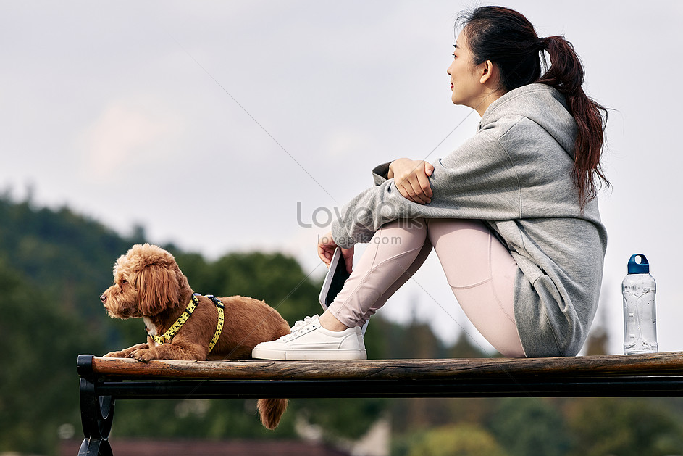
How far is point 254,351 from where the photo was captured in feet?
27.9

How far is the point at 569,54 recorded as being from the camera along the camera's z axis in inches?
344

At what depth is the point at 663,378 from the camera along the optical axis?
762 centimetres

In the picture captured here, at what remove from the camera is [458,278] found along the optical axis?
26.6 feet

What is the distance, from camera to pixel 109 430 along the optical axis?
8804 millimetres

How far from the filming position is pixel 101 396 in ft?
27.8

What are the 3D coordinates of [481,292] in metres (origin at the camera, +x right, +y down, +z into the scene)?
(0.66, 0.30, 8.00)

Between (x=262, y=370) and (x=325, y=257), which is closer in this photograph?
(x=262, y=370)

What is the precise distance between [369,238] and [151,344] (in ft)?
4.16

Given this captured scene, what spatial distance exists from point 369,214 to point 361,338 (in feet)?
2.07

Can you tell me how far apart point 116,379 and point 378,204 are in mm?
1619

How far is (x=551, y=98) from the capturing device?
27.7 ft

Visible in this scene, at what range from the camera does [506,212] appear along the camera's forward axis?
8062mm

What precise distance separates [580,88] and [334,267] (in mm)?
1590

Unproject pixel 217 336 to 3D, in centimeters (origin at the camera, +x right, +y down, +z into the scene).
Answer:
(-65, 57, 888)

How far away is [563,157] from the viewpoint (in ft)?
26.9

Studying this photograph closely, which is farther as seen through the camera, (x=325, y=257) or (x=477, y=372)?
(x=325, y=257)

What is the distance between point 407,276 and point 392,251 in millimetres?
509

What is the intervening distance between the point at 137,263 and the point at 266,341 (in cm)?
82

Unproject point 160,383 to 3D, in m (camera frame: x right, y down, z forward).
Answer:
(-0.89, 0.77, 8.36)
